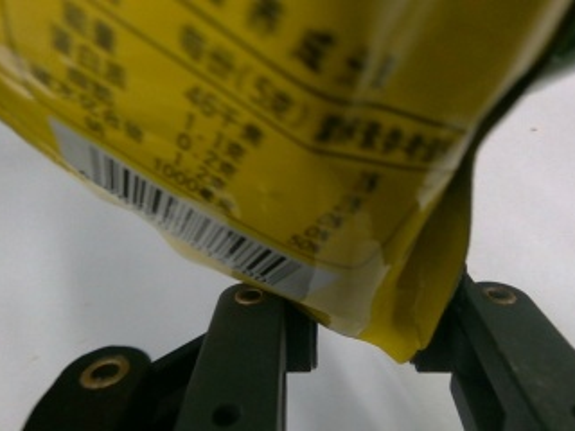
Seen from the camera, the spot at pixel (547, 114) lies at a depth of 187 mm.
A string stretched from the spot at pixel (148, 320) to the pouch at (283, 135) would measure 132 mm.
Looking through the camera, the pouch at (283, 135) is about 40 mm away.
